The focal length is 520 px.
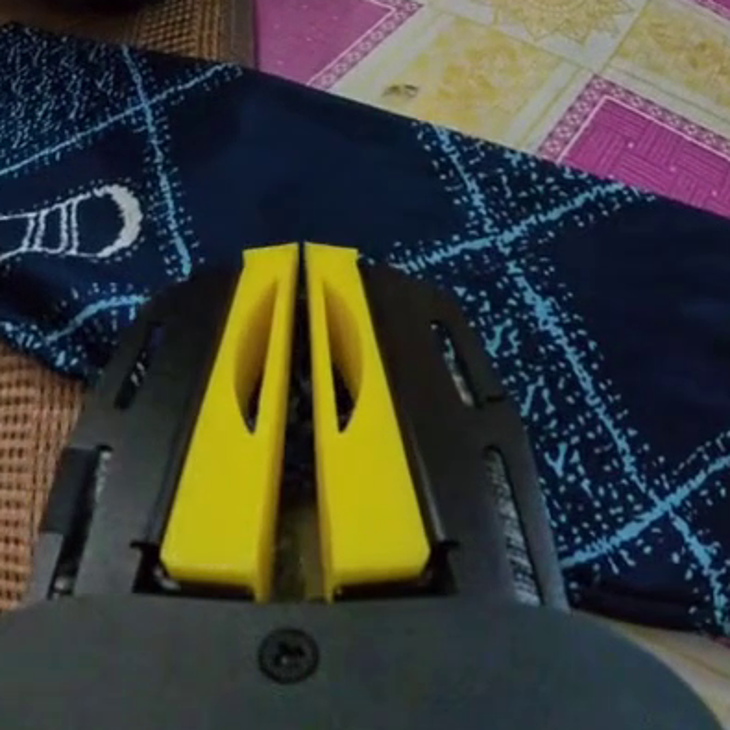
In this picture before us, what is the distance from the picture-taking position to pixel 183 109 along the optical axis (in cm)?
19.9

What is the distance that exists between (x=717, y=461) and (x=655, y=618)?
5.3 centimetres

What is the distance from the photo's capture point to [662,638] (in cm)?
14.0

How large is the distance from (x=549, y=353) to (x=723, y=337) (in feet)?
0.213

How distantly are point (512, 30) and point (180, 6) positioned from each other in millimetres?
179

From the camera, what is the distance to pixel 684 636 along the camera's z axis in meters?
0.139

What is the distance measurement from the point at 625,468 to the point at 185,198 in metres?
0.184

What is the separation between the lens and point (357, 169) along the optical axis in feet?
0.623

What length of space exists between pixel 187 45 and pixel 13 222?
0.408 ft

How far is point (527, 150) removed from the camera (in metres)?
0.195

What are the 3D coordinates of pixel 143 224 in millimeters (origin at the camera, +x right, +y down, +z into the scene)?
(-86, -53, 186)

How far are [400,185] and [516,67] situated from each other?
8.8 centimetres

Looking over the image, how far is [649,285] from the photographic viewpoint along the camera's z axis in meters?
0.171

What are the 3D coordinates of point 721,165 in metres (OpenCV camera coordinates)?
(0.156, -0.076, 0.186)

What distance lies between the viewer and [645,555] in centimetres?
14.2

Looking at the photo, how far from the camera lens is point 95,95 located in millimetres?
206

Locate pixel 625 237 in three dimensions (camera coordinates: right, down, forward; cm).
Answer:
(9.6, -4.2, 17.6)

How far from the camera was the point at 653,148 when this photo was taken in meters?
0.191
